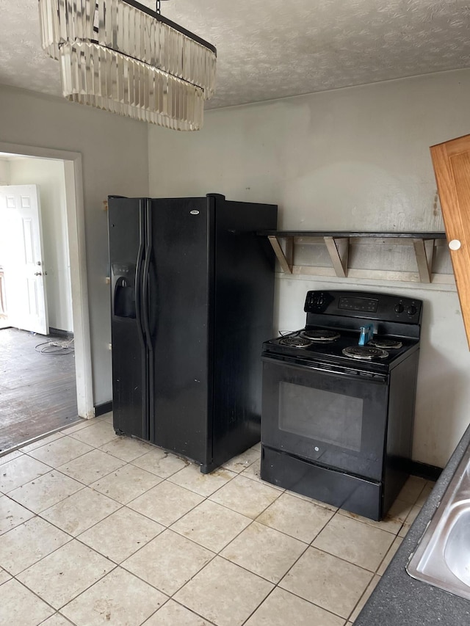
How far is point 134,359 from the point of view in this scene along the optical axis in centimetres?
303

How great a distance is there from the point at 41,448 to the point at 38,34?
7.88 ft

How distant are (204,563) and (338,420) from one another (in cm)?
94

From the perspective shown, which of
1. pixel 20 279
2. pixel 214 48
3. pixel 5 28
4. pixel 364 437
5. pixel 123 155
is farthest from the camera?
pixel 20 279

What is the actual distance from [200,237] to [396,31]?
132 centimetres

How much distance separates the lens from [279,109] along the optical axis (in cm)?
300

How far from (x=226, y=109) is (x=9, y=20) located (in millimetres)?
1616

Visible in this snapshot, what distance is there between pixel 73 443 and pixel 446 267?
2590 mm

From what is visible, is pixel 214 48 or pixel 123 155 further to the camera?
pixel 123 155

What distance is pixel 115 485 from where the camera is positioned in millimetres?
2654

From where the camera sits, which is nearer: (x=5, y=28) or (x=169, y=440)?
(x=5, y=28)

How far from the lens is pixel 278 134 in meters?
3.03

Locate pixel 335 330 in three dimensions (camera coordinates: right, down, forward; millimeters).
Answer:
(626, 110, 2891)

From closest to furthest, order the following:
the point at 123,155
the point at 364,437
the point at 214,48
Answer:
1. the point at 214,48
2. the point at 364,437
3. the point at 123,155

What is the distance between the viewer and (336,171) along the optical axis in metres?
2.84

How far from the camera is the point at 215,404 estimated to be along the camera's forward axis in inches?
109

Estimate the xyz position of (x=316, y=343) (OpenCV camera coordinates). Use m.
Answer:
(0.46, 0.17, 2.64)

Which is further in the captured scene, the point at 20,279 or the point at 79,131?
the point at 20,279

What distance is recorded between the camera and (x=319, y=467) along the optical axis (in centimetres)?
249

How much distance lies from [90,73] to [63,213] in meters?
4.73

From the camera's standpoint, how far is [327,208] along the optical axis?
9.53 ft

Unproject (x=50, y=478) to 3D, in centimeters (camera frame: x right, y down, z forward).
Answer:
(-108, 97, 272)

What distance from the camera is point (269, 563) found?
6.78ft
